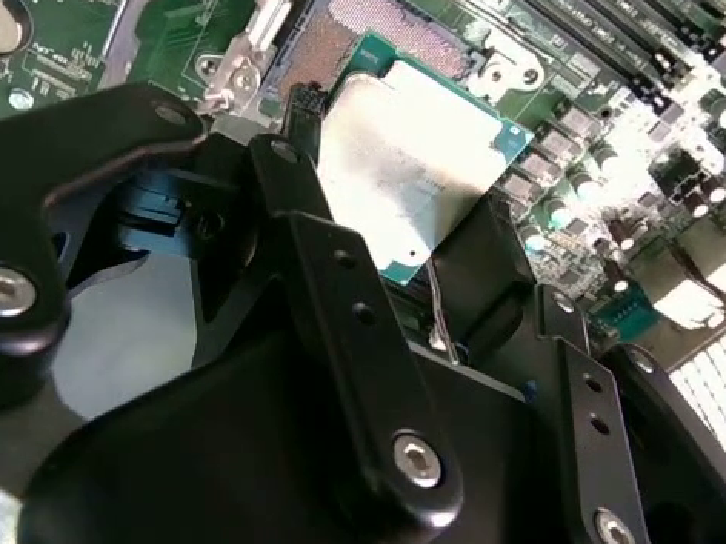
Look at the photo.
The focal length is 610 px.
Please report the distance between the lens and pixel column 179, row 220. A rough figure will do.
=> I'd estimate 11cm.
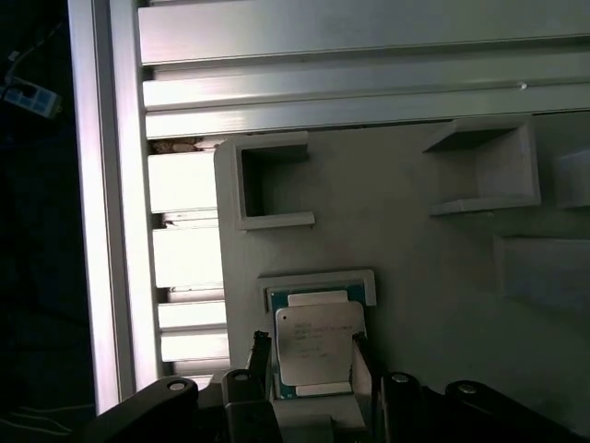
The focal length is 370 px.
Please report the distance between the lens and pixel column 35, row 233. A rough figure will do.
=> I'd estimate 102cm.
